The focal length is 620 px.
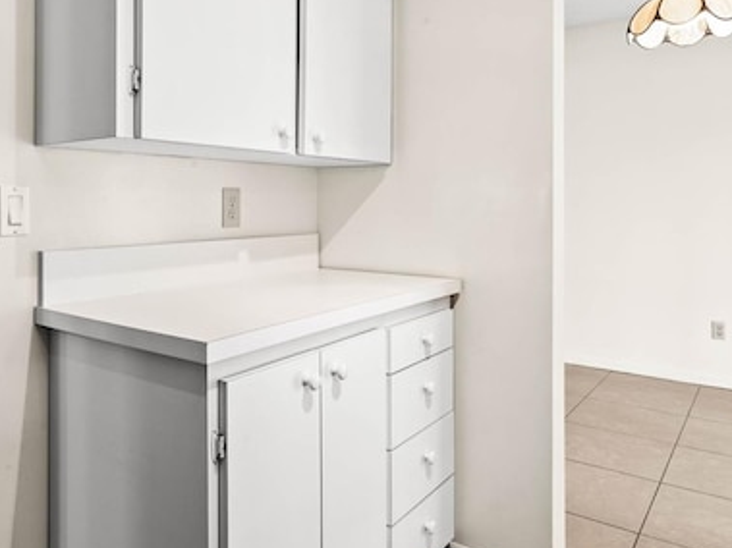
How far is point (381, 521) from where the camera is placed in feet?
5.33

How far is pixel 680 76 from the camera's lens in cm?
416

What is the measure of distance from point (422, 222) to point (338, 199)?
13.9 inches

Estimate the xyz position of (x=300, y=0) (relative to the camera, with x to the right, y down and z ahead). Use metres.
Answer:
(-0.18, -0.74, 1.62)

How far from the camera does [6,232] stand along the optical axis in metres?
1.28

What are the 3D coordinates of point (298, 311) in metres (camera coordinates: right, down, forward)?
(-0.16, 0.08, 1.38)

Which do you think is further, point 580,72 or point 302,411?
point 580,72

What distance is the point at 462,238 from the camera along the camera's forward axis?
1.99 metres

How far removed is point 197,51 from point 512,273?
1.12 meters

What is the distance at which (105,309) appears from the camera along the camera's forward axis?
1352mm

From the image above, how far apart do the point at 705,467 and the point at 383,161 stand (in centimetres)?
205

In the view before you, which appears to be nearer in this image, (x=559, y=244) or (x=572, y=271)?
(x=559, y=244)

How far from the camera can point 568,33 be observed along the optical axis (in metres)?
4.58

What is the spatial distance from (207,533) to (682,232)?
157 inches

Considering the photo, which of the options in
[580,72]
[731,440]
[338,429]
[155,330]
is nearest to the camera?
[155,330]

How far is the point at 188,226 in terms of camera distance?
176 centimetres

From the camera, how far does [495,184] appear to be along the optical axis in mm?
1916

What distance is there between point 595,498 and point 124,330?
2082 millimetres

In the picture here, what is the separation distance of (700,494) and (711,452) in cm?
54

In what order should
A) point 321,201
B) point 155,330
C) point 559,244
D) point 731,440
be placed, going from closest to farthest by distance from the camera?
point 155,330 < point 559,244 < point 321,201 < point 731,440

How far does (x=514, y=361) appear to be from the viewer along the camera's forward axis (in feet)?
6.32

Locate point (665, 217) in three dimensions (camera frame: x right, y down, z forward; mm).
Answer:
(1925, -386, 4312)

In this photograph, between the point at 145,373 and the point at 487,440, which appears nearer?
the point at 145,373
